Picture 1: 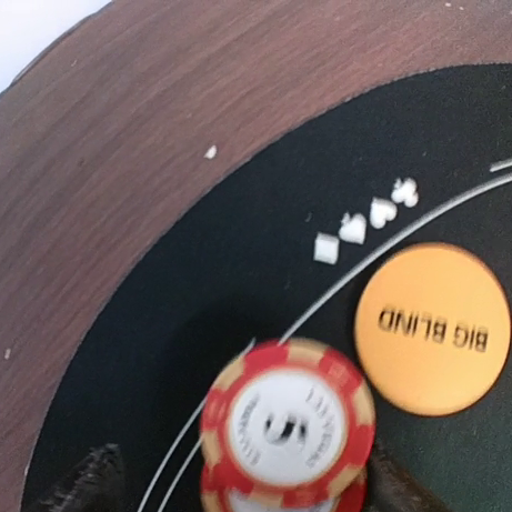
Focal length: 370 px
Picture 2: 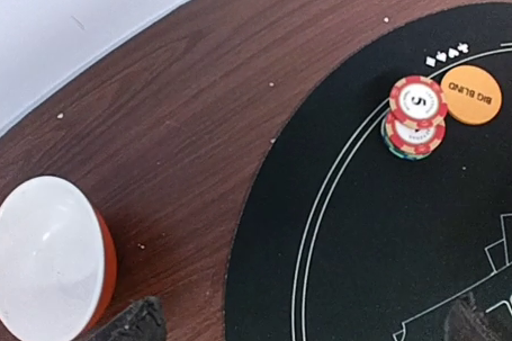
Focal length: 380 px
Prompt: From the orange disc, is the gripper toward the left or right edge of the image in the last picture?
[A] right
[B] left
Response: [B] left

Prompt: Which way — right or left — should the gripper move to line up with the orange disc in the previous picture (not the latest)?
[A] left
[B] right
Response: [B] right

